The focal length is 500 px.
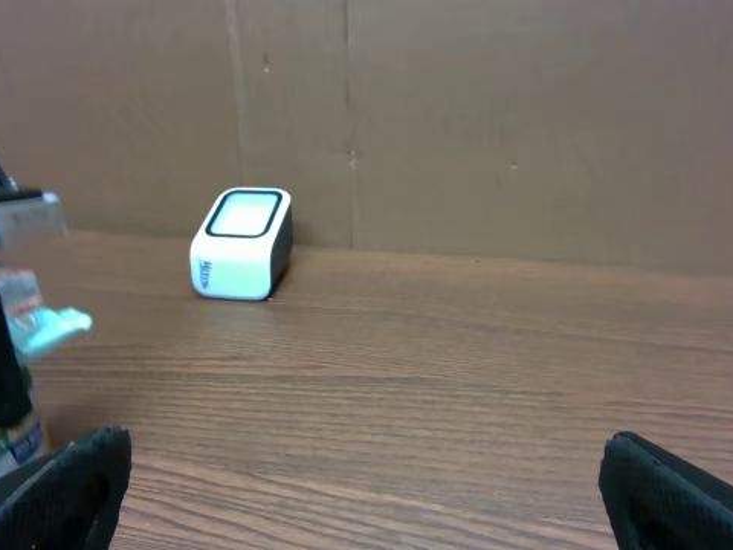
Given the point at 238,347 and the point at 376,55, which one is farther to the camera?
the point at 376,55

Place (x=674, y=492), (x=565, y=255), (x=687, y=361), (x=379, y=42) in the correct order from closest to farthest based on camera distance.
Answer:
(x=674, y=492) < (x=687, y=361) < (x=379, y=42) < (x=565, y=255)

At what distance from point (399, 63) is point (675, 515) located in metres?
0.548

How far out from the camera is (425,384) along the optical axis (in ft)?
1.304

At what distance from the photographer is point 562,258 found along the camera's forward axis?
0.598m

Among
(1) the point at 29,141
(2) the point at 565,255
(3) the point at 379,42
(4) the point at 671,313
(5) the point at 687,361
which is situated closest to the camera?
(5) the point at 687,361

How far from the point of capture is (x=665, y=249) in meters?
0.567

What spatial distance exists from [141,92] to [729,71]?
0.668m

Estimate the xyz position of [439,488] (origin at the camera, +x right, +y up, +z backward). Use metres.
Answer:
(0.045, -0.132, -0.306)

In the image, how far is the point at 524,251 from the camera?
60.6cm

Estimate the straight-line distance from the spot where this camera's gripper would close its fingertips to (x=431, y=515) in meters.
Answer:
0.224

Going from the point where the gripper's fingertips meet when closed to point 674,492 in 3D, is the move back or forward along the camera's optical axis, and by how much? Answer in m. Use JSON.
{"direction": "back", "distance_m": 0.022}

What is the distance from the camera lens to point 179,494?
0.305 m

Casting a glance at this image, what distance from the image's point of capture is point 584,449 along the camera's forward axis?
33.1 centimetres

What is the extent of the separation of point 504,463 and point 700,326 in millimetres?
279

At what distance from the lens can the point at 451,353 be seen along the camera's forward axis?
0.434 m

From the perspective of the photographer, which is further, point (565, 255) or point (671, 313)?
point (565, 255)

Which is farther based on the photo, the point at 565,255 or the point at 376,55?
the point at 565,255

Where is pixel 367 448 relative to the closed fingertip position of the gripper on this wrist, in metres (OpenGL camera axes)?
(0.001, -0.084, -0.242)

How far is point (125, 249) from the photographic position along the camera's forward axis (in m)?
0.667

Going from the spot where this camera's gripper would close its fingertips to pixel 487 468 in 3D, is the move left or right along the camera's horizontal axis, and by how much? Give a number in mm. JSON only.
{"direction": "right", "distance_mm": 79}

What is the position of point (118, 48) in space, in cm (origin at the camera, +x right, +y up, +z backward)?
(-31.3, 28.6, -61.8)

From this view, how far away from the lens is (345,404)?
37.8cm

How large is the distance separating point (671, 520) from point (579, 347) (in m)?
0.394

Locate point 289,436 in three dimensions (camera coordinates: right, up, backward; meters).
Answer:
(-0.054, -0.114, -0.349)

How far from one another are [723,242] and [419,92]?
38.0cm

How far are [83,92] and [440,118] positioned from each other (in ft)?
1.567
